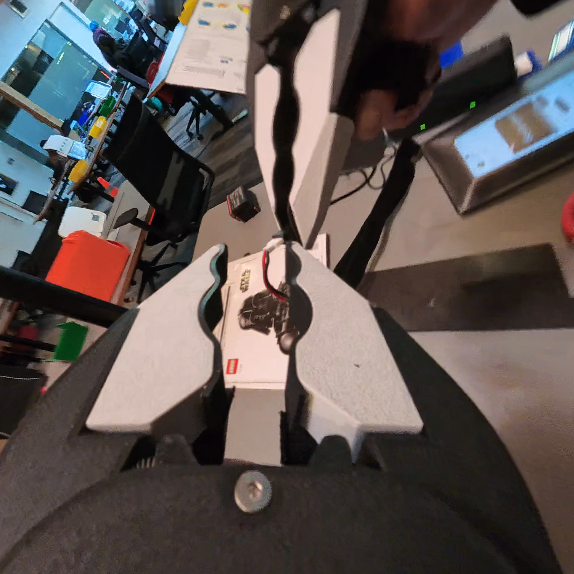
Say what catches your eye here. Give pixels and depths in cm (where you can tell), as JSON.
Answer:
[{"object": "lit screen", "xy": [524, 134], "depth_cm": 31.0}, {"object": "wires", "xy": [265, 265]}]

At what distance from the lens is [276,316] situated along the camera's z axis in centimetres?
42.8

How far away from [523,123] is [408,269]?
0.556ft

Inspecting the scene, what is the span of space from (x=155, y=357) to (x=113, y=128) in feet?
19.339

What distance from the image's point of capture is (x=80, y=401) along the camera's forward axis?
6.4cm

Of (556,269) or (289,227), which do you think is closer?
(289,227)

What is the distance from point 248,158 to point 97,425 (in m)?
2.837

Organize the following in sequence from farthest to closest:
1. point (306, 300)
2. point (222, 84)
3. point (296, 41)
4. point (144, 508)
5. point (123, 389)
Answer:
point (222, 84) > point (296, 41) > point (306, 300) > point (123, 389) > point (144, 508)

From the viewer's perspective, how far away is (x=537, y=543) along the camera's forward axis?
52 mm

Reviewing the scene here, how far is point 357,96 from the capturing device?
0.454ft

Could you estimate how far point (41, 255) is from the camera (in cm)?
213.6

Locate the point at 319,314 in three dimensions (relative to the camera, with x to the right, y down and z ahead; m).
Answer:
(0.009, 0.008, 0.093)

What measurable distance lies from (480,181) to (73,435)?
376 millimetres

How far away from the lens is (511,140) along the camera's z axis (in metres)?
0.316

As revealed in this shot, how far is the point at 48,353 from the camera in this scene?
382.6cm

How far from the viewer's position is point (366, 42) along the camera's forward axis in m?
0.122

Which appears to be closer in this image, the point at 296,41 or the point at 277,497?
the point at 277,497

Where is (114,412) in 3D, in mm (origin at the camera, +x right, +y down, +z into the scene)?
(-37, 26, 62)
